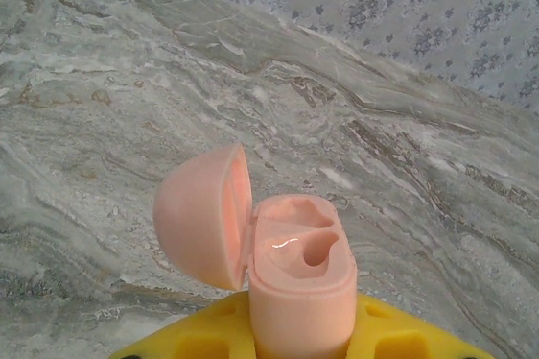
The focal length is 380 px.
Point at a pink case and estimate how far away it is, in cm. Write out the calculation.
Pixel: (291, 243)
Edge pixels: (189, 160), (347, 343)
Size in the image = sqrt((347 - 189)**2 + (343 - 160)**2) = 242 px
True size ~ 4.7 cm
Depth = focal length * true size / size in the image = 380 * 4.7 / 242 = 7.4 cm
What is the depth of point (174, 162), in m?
0.27
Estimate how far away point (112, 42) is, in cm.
32.5
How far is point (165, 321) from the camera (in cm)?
20.6
